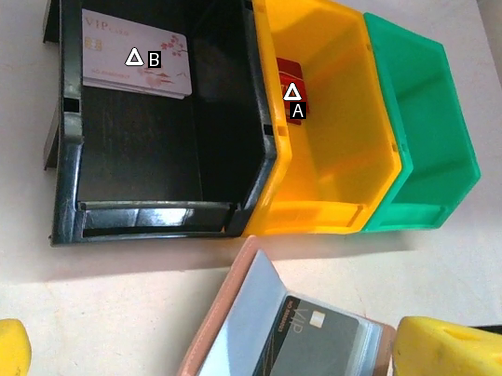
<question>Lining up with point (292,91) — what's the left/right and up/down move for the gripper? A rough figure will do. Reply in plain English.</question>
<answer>To center point (292,91) on the tool axis, the gripper moves 78 millimetres to the right and 16 millimetres up.</answer>
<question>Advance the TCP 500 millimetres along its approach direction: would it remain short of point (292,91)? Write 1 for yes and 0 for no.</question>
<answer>0</answer>
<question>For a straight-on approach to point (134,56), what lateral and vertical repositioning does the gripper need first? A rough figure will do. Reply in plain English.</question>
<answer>Centering the claw on point (134,56) means moving it 54 millimetres to the left and 52 millimetres up.</answer>
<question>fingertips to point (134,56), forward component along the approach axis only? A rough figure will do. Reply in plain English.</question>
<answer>For the fingertips to be even with point (134,56), the arm must advance 216 millimetres.</answer>
